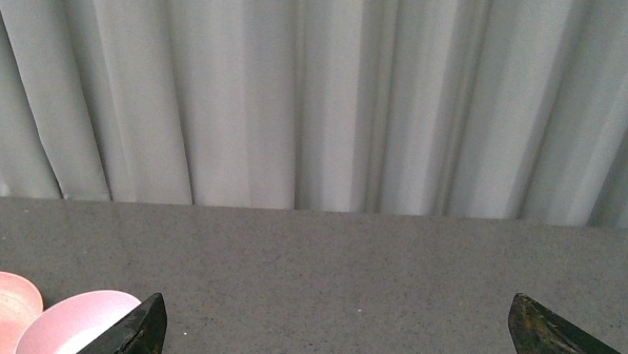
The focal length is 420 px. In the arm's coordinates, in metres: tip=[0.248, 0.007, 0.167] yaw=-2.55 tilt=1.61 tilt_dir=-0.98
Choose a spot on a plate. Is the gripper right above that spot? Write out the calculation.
Plate: pixel (76, 320)
Spot straight below the gripper: below the picture
Gap right in the picture ≈ -0.253 m
Gap up in the picture ≈ 0.270 m
Picture right, in the arm's axes = (cos(yaw), sin(yaw)) = (cos(-2.55), sin(-2.55)) = (-0.830, -0.558)
Picture up, in the arm's axes = (-sin(yaw), cos(yaw)) = (0.558, -0.830)
Move = gap right × picture right + gap up × picture up = -0.253 × (-0.830, -0.558) + 0.270 × (0.558, -0.830) = (0.361, -0.083) m
Goal = tip + move = (0.248, 0.007) + (0.361, -0.083) = (0.609, -0.076) m
Distance to move = √(0.361² + (-0.083)²) = 0.370 m
Lined up (within 0.02 m)? 0.370 ≥ 0.02, so no
